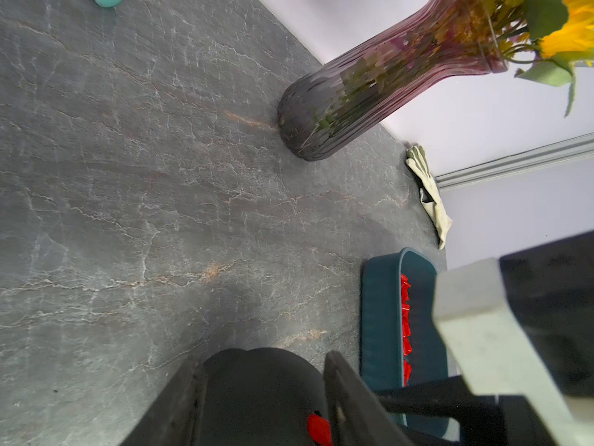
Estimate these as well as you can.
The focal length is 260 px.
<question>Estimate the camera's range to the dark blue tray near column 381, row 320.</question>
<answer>Relative to the camera, the dark blue tray sits at a depth of 35.5 centimetres.</answer>
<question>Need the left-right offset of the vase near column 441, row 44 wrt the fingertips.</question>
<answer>The left-right offset of the vase with respect to the end effector is 15.4 centimetres right.</answer>
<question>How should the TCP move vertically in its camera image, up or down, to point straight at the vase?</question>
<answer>From the wrist cam's viewpoint, getting the tool on the vase means going up.</answer>
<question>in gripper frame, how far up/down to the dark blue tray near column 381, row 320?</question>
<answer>The TCP, moving up or down in the gripper's frame to center on the dark blue tray near column 381, row 320, needs to go 18.5 centimetres down.</answer>
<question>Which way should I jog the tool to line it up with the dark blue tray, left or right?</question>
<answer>In this image, the dark blue tray sits on the gripper's right.</answer>
